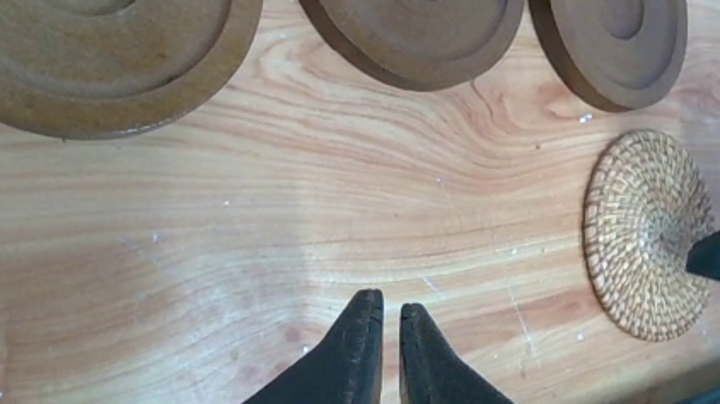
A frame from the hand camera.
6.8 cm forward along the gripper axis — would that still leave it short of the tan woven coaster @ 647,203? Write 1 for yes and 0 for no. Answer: 1
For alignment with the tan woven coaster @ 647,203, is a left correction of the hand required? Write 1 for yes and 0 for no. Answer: 0
